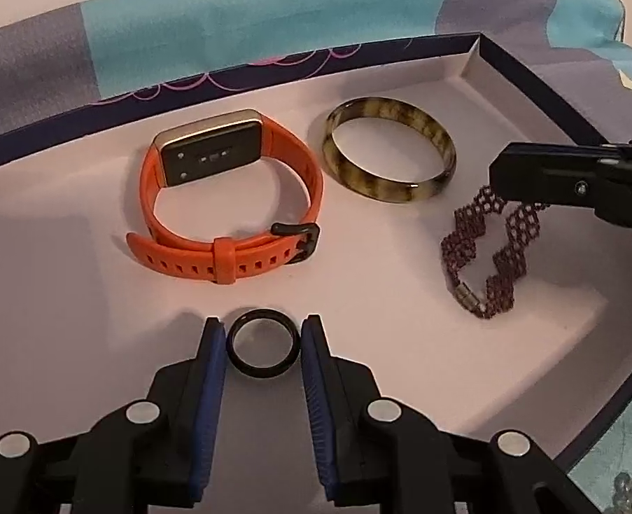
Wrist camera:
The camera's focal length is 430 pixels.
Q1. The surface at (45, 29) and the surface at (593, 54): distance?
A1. 44.5 cm

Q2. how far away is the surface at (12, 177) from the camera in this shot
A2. 14.3 cm

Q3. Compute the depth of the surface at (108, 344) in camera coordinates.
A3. 12.4 cm

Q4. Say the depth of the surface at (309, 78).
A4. 18.9 cm

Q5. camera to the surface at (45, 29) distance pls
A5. 16.8 cm

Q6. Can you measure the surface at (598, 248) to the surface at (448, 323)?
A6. 10.1 cm

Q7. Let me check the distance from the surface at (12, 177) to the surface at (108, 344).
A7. 8.5 cm

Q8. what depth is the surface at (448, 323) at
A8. 14.6 cm

